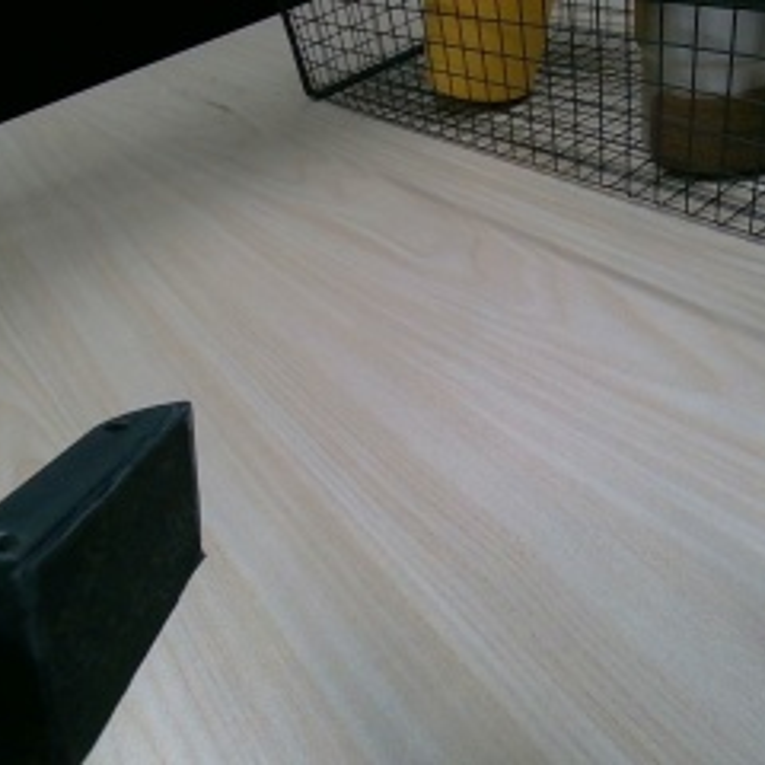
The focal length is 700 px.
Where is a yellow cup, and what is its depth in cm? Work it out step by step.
Location: (482, 33)
Endpoints: (428, 51), (543, 51)
Span in the image = 543 - 428 = 115 px
Physical span ~ 6.0 cm
Depth = focal length * physical span / span in the image = 700 * 6.0 / 115 = 36.5 cm
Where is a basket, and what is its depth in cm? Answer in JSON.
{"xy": [750, 138], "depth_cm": 25.9}
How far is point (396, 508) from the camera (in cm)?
18.7
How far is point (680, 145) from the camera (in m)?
0.27
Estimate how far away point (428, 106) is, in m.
0.40
